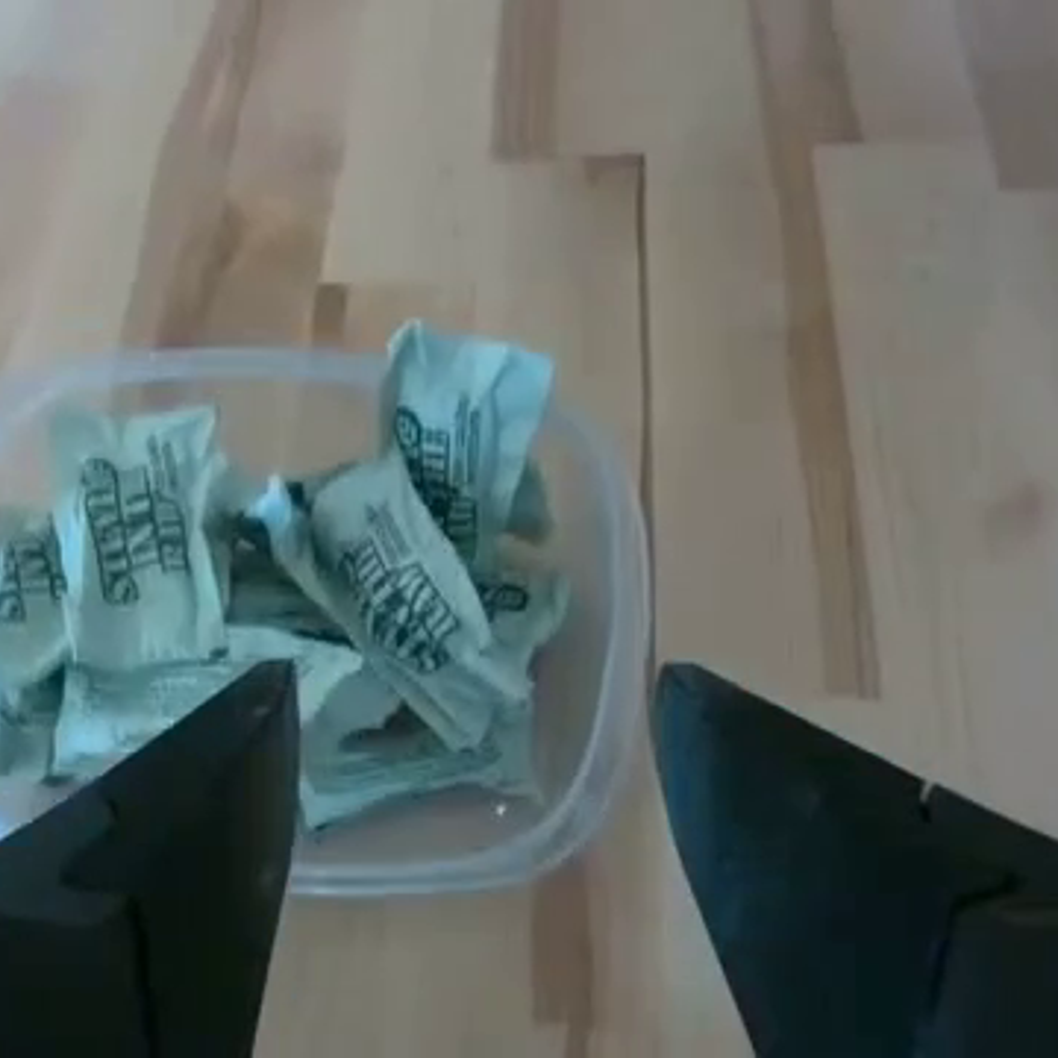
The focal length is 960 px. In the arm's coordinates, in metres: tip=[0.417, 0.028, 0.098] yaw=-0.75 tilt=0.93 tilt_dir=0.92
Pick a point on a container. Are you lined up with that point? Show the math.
Container: at (465, 839)
Spot straight below the gripper: (513, 881)
Error right in the image ~ -0.009 m
Error up in the image ~ 0.008 m
Image right, in the arm's axes = (cos(yaw), sin(yaw)) = (cos(-0.75), sin(-0.75)) = (0.732, -0.682)
Image up, in the arm's axes = (-sin(yaw), cos(yaw)) = (0.682, 0.732)
Move = error right * image right + error up * image up = -0.009 * (0.732, -0.682) + 0.008 * (0.682, 0.732) = (-0.001, 0.012) m
New position = tip + move = (0.417, 0.028) + (-0.001, 0.012) = (0.416, 0.040) m
Length of the move = sqrt((-0.001)**2 + 0.012**2) = 0.012 m
Lined up (within 0.02 m)? 0.012 < 0.02, so yes
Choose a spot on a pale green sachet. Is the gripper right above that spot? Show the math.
Pale green sachet: at (139, 465)
Spot straight below the gripper: (513, 881)
Error right in the image ~ -0.063 m
Error up in the image ~ 0.067 m
Image right, in the arm's axes = (cos(yaw), sin(yaw)) = (cos(-0.75), sin(-0.75)) = (0.732, -0.682)
Image up, in the arm's axes = (-sin(yaw), cos(yaw)) = (0.682, 0.732)
Move = error right * image right + error up * image up = -0.063 * (0.732, -0.682) + 0.067 * (0.682, 0.732) = (0.000, 0.092) m
New position = tip + move = (0.417, 0.028) + (0.000, 0.092) = (0.417, 0.120) m
Length of the move = sqrt(0.000**2 + 0.092**2) = 0.092 m
Lined up (within 0.02 m)? 0.092 >= 0.02, so no
